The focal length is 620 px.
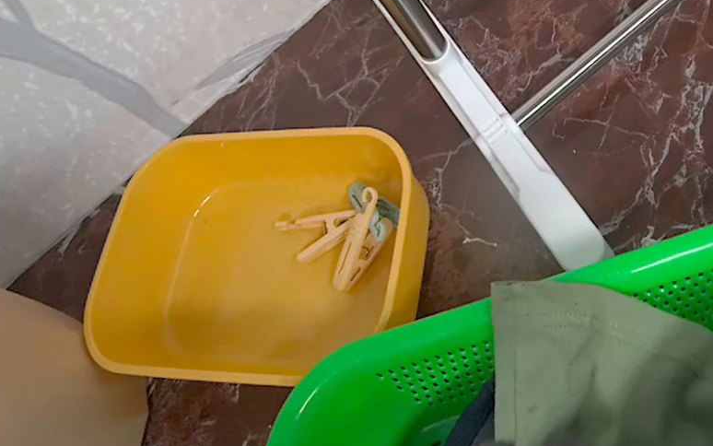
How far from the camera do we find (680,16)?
0.423 metres

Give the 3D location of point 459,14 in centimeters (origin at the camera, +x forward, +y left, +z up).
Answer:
(52.6, -8.8, 17.1)

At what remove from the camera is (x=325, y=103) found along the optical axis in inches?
22.43

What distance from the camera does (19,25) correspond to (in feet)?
1.783

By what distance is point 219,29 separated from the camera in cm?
61.4

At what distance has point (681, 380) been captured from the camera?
282 millimetres

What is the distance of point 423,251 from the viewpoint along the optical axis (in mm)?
458

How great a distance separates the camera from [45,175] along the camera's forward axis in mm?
645

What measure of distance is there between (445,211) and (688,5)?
9.59 inches

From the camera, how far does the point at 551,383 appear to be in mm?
315

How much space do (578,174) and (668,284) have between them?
142mm

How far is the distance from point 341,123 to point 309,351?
0.576ft

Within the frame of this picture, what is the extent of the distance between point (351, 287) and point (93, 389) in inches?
7.01

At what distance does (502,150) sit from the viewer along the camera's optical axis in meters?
0.420

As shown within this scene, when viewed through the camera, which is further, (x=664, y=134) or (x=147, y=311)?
(x=147, y=311)

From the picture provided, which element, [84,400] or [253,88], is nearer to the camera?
[84,400]

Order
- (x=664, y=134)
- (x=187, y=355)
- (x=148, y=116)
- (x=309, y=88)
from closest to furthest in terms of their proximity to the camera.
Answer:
(x=664, y=134) → (x=187, y=355) → (x=309, y=88) → (x=148, y=116)

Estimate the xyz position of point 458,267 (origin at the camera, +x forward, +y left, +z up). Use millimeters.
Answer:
(460, -76, -30)

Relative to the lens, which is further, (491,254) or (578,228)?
(491,254)

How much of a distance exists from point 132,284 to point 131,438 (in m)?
0.102

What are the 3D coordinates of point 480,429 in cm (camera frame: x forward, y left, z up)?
(34.5, -6.8, -10.3)

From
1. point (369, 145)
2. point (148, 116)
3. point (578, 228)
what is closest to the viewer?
point (578, 228)

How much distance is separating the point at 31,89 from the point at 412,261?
352mm
